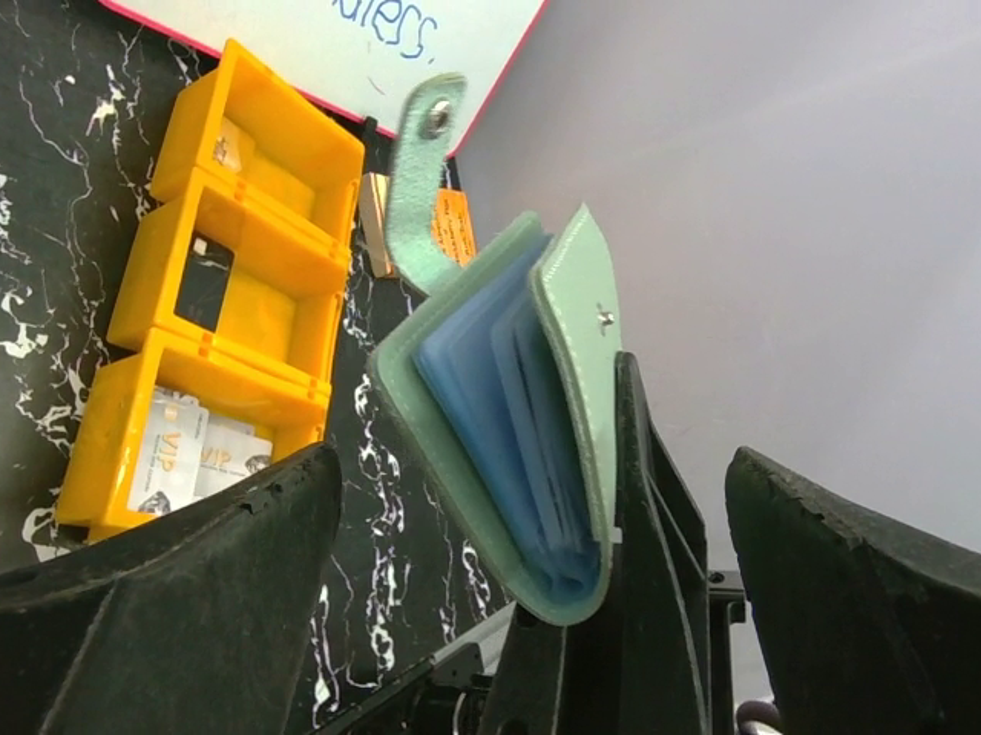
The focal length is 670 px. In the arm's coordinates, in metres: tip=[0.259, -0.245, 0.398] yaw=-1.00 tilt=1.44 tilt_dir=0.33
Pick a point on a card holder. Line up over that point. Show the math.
Card holder: at (517, 398)
Spot straight below the gripper: (530, 452)
Offset right in the picture ≈ -0.022 m
Offset up in the picture ≈ 0.003 m
Picture right, in the arm's axes = (cos(yaw), sin(yaw)) = (cos(-1.00), sin(-1.00)) = (0.540, -0.841)
Picture up, in the arm's axes = (-sin(yaw), cos(yaw)) = (0.841, 0.540)
Move = offset right · picture right + offset up · picture up = -0.022 · (0.540, -0.841) + 0.003 · (0.841, 0.540) = (-0.009, 0.020) m
Target = tip + move = (0.259, -0.245) + (-0.009, 0.020) = (0.250, -0.225) m
Distance to move = √((-0.009)² + 0.020²) = 0.022 m
Lined up to begin with (within 0.02 m)? 0.022 ≥ 0.02, so no
